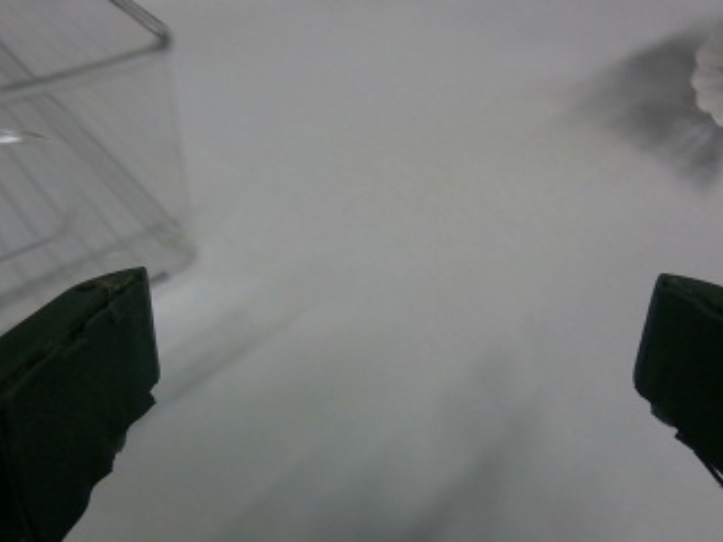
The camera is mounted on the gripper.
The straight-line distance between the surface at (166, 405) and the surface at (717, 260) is 22.8 cm.
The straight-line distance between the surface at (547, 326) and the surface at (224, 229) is 12.5 cm.
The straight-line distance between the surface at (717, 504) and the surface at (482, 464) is 7.0 cm.
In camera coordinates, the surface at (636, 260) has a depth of 20.7 cm.
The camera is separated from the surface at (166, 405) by 13.8 cm.
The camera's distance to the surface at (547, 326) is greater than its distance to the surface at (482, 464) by 3.7 cm.
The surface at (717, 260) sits 21.5 cm from the camera.
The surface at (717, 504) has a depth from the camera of 14.4 cm.
